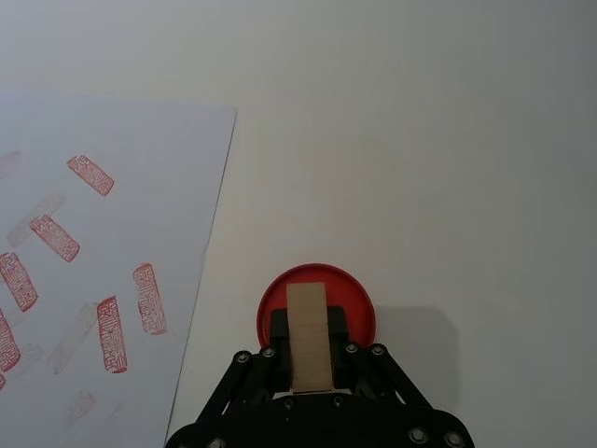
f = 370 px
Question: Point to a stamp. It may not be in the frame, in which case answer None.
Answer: [308, 334]

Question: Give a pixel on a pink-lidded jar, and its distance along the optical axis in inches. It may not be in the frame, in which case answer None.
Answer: None

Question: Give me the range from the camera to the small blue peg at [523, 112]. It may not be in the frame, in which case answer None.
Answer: None

